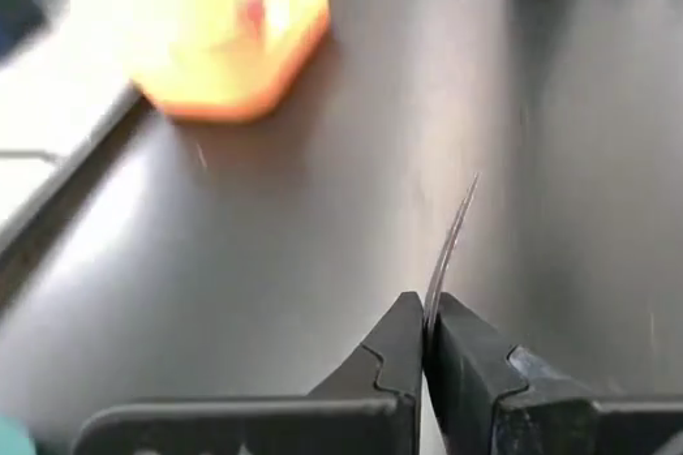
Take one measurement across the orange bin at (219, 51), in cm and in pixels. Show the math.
Physical span ≈ 14.1 cm
Edges: (128, 60), (305, 60)
Apparent span = 305 − 128 = 177 px
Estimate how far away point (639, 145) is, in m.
0.267
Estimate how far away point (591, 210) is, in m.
0.242
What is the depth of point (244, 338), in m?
0.228
